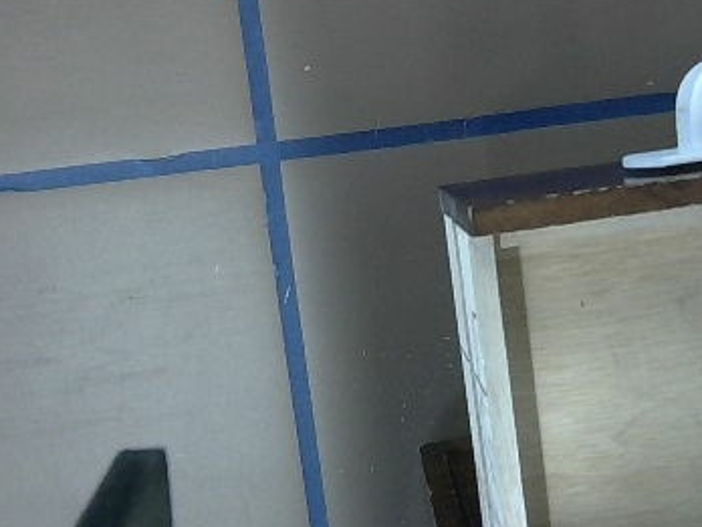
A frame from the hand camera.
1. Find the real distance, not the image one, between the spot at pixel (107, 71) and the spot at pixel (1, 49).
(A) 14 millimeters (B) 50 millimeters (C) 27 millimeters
B
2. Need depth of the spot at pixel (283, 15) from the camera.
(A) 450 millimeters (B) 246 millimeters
A
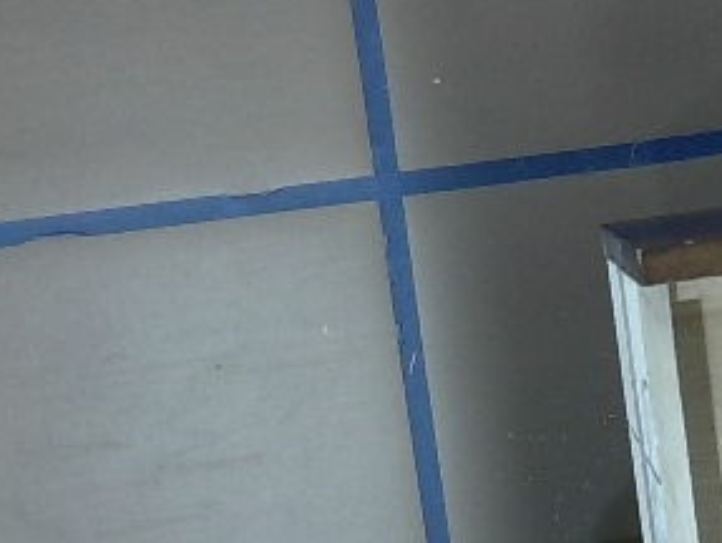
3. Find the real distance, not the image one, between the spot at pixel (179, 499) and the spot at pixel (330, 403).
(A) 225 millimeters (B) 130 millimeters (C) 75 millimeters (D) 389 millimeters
C
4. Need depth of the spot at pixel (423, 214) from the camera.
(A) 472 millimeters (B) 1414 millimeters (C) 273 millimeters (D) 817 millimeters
A
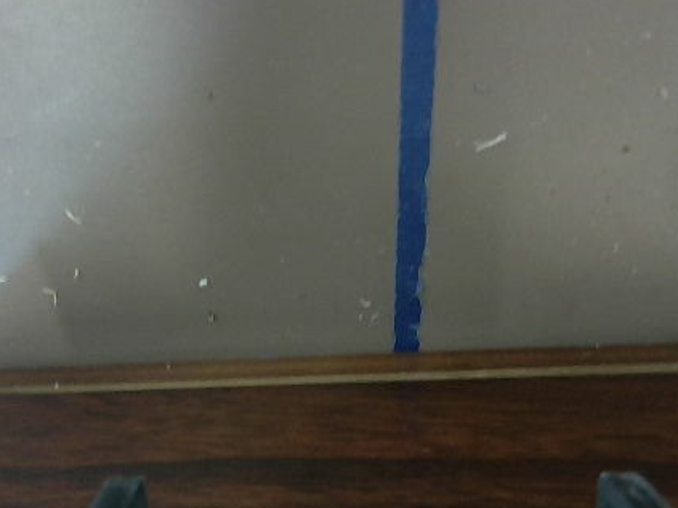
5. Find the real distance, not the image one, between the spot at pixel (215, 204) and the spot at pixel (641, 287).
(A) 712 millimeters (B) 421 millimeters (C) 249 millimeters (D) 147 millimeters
D
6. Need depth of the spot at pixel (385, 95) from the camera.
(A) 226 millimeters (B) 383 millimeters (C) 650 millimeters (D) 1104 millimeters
A
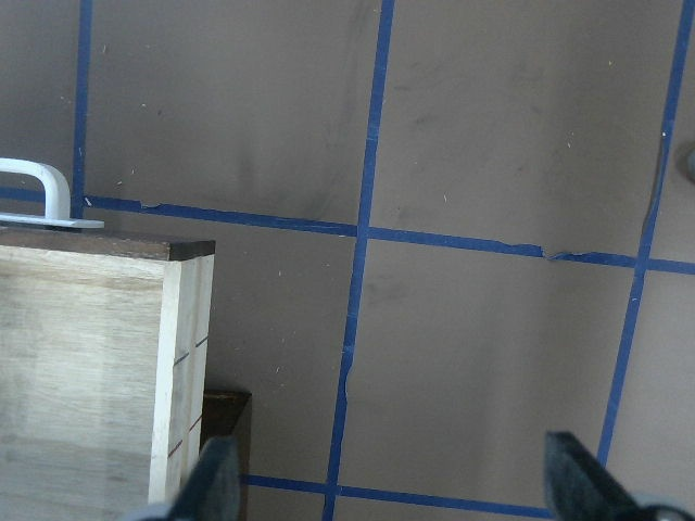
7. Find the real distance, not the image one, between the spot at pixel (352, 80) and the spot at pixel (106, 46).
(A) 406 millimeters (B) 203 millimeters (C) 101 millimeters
B
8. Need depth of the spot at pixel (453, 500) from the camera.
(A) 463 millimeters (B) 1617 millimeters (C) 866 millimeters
A
